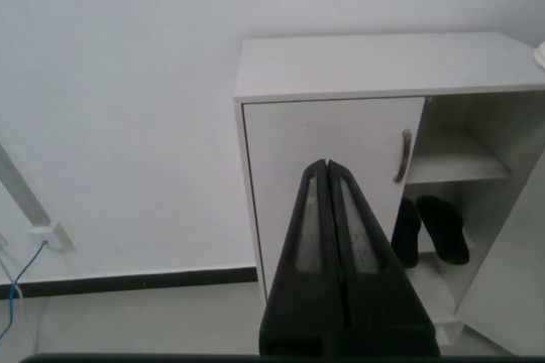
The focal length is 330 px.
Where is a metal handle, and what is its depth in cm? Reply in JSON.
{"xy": [407, 135], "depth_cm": 48.3}
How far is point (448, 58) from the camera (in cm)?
53.5
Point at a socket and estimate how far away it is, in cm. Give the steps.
Location: (50, 233)
Opposite edges: (34, 245), (67, 234)
Size in the image = √((67 − 34)² + (245 − 234)²) = 35 px
Real size ≈ 9.6 cm
Distance = focal length × real size / size in the image = 330 × 9.6 / 35 = 90.5 cm
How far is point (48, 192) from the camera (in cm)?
83.8
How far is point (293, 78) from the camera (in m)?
0.463
